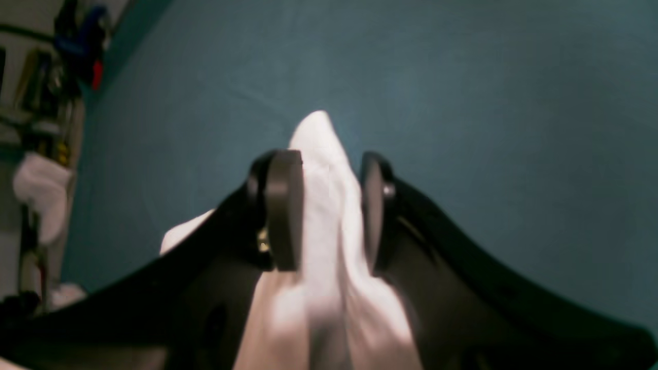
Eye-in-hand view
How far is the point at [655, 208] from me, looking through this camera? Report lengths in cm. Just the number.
7.0
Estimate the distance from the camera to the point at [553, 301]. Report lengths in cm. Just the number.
5.1
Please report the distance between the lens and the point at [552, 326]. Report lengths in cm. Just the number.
4.5
